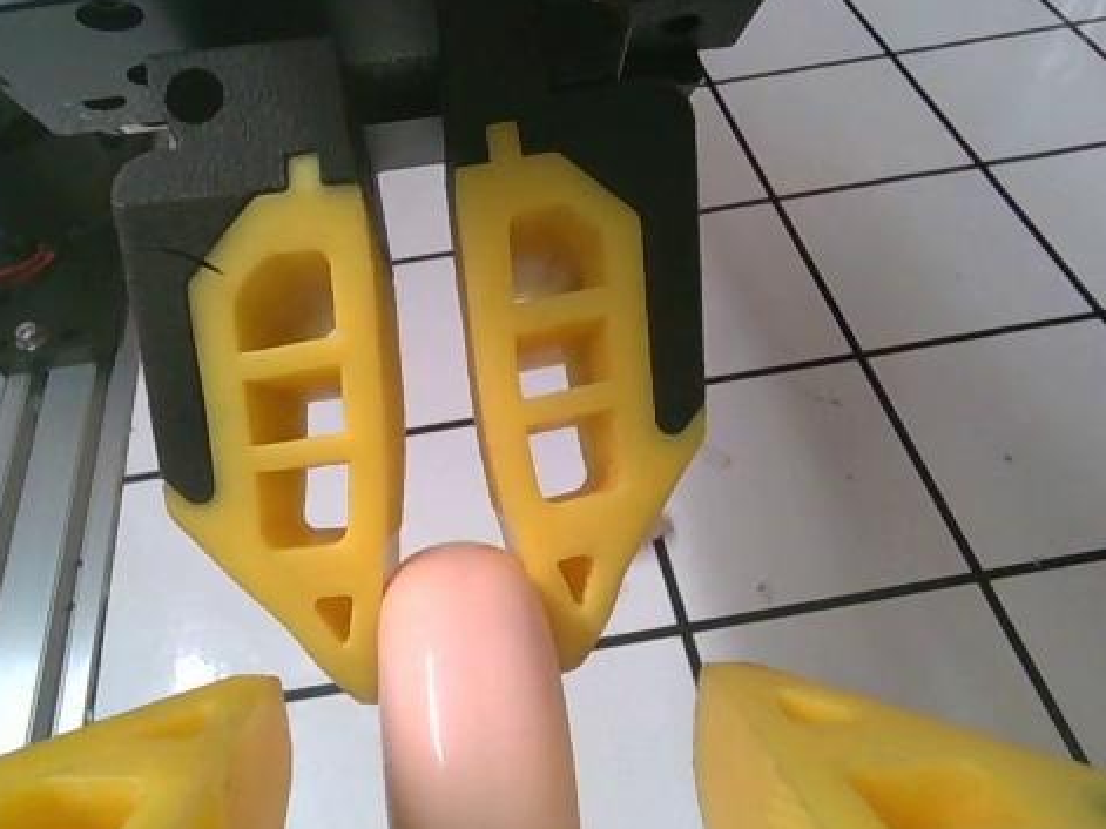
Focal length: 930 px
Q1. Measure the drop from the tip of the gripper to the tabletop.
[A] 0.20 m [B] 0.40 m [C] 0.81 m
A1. [A] 0.20 m

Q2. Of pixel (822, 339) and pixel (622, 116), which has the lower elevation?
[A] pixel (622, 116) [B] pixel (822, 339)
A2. [B] pixel (822, 339)

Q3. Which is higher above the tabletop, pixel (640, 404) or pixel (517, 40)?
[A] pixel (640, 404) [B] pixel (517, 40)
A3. [B] pixel (517, 40)

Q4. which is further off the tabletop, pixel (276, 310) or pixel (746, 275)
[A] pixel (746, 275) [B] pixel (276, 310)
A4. [B] pixel (276, 310)

